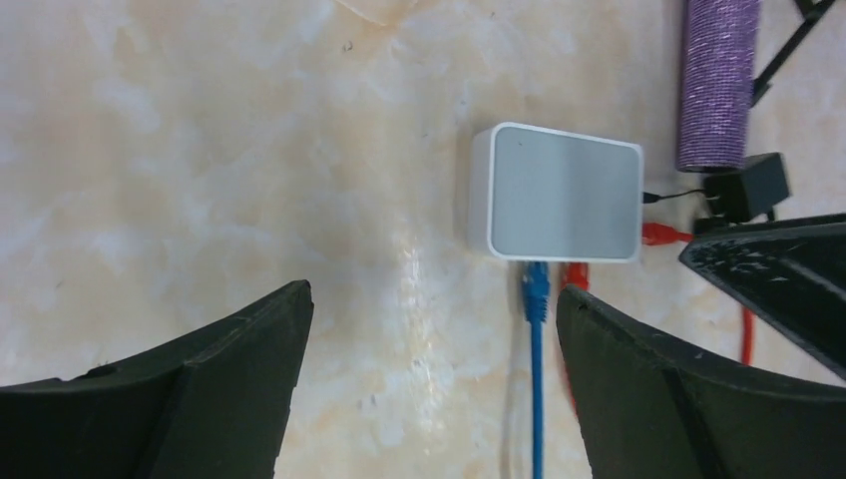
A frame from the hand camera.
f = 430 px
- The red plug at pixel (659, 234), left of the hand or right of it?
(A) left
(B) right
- (B) right
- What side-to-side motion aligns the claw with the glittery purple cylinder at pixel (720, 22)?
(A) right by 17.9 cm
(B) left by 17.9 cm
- (A) right by 17.9 cm
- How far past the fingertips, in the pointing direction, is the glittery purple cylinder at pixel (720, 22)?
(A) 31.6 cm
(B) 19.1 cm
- (B) 19.1 cm
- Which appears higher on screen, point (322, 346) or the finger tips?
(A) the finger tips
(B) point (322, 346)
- (A) the finger tips
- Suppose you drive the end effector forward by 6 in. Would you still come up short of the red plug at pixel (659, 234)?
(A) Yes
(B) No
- (B) No
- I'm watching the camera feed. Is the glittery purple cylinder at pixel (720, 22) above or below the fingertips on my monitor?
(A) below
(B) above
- (B) above
